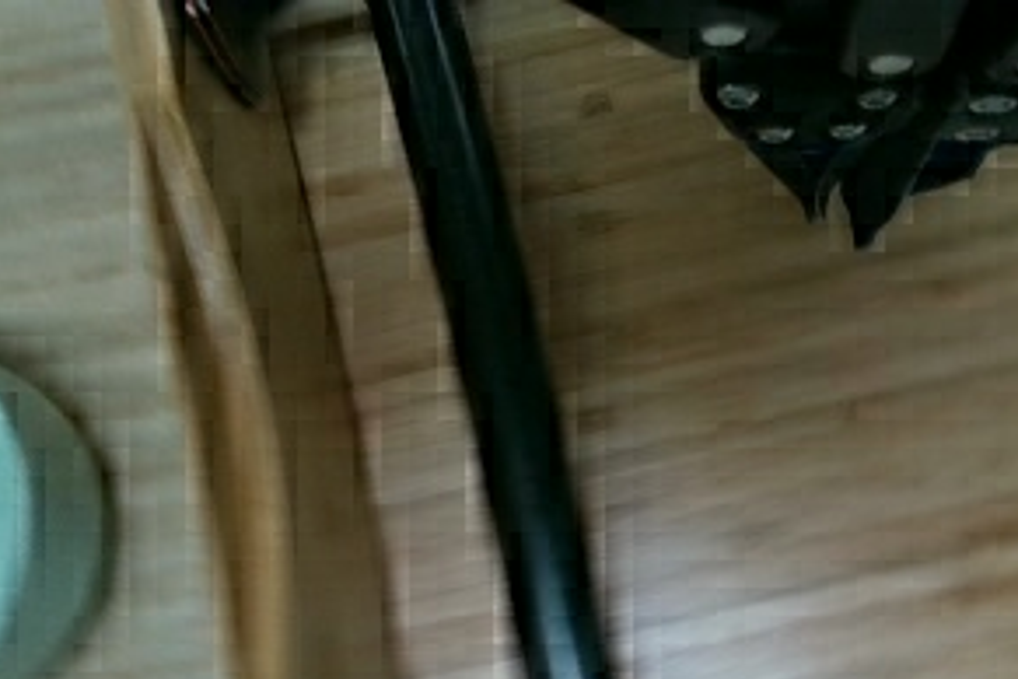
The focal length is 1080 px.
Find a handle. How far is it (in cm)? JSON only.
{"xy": [491, 404], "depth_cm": 24.6}
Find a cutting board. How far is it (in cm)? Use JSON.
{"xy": [960, 488], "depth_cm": 31.2}
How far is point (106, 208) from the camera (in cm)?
31.6
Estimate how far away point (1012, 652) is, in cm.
30.4
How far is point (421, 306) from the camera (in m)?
0.32
